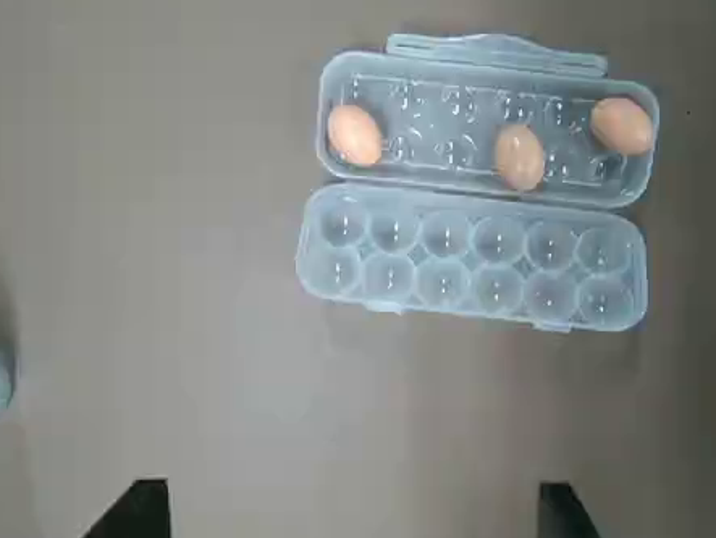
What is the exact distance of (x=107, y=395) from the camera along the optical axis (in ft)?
2.113

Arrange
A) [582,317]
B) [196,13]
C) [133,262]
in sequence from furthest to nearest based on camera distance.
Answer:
[133,262], [196,13], [582,317]

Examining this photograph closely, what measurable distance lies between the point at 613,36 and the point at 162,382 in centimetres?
54.0

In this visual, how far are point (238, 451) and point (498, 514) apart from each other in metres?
0.273

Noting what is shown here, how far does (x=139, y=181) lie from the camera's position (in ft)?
1.998

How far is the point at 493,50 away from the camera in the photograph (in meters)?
0.542

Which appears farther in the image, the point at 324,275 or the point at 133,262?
the point at 133,262

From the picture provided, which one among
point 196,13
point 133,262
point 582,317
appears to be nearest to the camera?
point 582,317

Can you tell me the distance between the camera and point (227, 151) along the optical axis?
59.8cm

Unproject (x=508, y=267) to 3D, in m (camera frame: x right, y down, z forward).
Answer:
(0.137, -0.001, 0.565)

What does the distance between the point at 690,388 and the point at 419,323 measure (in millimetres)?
273

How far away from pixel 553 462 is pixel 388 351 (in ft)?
0.657

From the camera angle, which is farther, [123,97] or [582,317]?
[123,97]

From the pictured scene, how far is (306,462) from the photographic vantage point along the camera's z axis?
0.634m

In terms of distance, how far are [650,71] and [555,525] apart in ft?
1.775

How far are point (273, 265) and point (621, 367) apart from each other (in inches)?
13.80

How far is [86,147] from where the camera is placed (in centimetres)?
60.8

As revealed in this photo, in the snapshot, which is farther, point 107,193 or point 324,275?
point 107,193

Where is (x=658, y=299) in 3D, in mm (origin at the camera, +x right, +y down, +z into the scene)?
(286, 29, 582)

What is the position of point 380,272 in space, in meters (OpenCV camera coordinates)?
(0.021, 0.003, 0.566)

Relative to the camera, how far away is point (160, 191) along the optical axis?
60.9 centimetres

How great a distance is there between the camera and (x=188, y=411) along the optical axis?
63.9 centimetres

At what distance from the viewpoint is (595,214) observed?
57.0 cm
